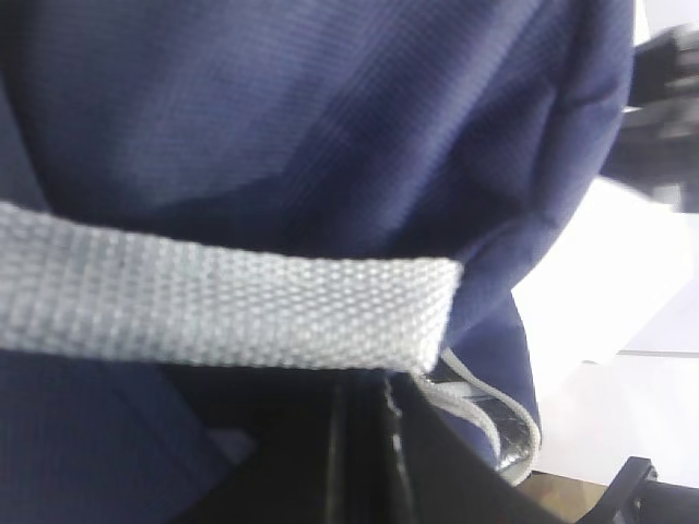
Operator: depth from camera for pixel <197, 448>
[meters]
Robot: 0.097m
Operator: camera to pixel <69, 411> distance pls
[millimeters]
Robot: 92mm
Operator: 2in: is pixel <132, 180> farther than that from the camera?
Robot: Yes
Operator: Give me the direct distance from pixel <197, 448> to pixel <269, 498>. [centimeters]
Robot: 3.7cm
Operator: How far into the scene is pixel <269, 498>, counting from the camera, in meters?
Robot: 0.065m
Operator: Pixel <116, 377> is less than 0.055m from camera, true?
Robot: No
